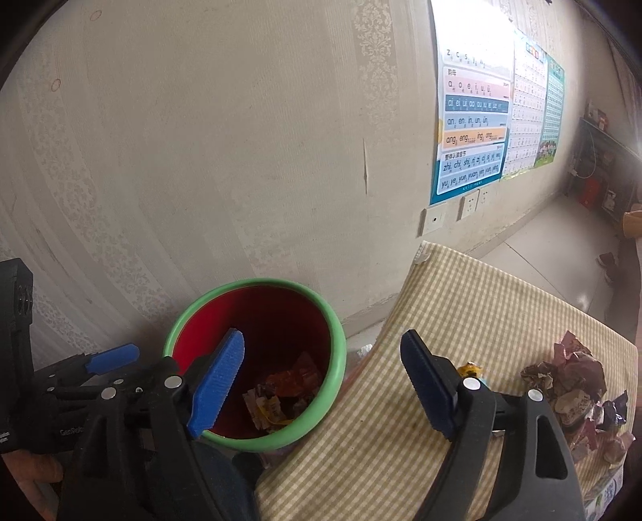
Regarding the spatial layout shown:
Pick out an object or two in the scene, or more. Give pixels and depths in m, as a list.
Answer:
- checked tablecloth (481, 305): 0.300 m

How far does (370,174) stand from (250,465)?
73.4 cm

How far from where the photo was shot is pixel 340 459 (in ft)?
0.661

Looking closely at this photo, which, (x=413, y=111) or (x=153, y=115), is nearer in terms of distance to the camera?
(x=153, y=115)

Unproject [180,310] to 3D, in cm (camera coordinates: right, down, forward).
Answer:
(-28.9, 8.4, 44.3)

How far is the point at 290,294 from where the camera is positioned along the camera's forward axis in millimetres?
352

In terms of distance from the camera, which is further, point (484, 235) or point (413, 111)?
point (484, 235)

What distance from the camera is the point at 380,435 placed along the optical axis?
21.4cm

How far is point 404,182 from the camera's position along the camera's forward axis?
489 millimetres

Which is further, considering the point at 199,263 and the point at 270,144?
the point at 199,263

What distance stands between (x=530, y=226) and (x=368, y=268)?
1.176m

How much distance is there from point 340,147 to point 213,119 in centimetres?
21.1

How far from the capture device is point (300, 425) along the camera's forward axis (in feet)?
0.683

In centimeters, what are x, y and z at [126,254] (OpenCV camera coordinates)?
(-32.5, -2.6, 31.8)

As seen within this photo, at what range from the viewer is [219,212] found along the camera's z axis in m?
0.361

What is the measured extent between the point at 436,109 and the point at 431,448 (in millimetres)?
576

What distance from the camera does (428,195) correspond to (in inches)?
21.60

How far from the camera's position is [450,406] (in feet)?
0.215
